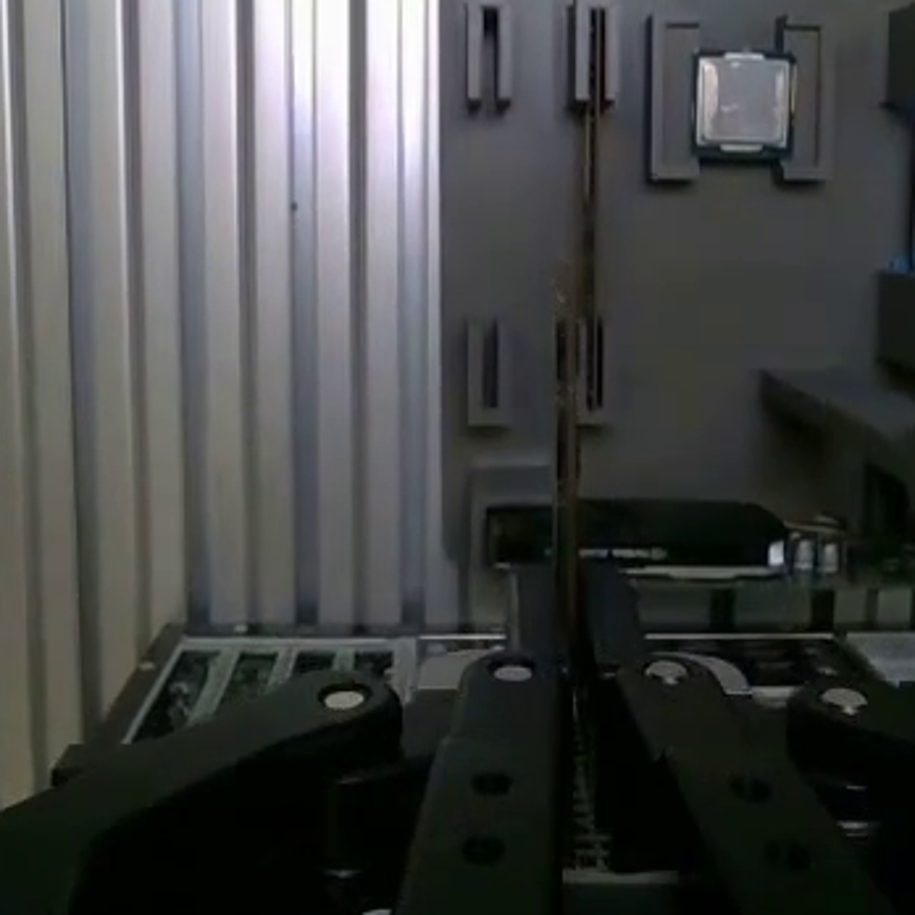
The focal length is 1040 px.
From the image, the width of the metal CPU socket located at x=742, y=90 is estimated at 3.4 centimeters.
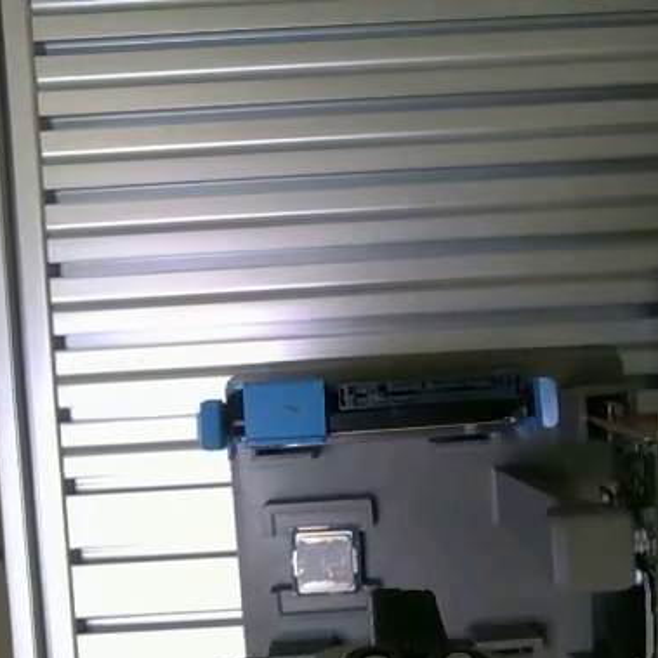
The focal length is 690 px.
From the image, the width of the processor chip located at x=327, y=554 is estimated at 3.5 centimeters.
